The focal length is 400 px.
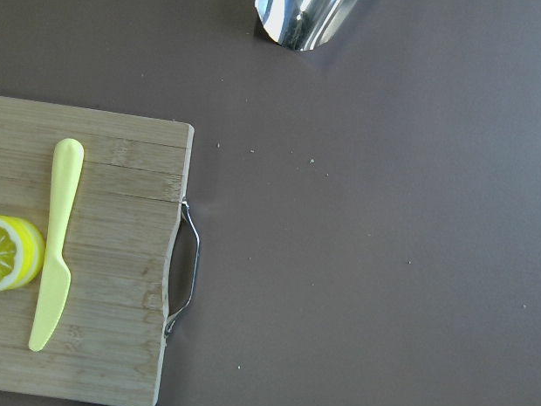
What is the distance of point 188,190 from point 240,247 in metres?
0.066

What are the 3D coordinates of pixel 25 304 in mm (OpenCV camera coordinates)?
(-199, 82, 330)

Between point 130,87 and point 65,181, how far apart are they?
94mm

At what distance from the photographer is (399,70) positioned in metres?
0.345

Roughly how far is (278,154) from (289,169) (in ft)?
0.053

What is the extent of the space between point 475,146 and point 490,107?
36mm

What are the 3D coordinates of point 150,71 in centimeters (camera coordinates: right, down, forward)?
(-10.2, -11.2, 34.2)

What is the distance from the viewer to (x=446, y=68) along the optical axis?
345 millimetres

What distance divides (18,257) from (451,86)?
37.8 cm

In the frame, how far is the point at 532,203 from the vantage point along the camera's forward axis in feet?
1.151

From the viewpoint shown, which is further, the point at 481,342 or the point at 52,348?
the point at 481,342

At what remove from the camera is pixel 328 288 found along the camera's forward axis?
1.150 ft

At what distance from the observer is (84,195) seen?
32.7 cm

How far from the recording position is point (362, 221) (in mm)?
349

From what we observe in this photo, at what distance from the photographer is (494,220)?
1.151 feet

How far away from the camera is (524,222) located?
351 millimetres

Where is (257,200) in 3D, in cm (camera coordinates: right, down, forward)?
(-1.1, -0.2, 34.7)

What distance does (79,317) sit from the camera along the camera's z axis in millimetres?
331

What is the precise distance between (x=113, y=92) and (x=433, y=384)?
1.228 ft
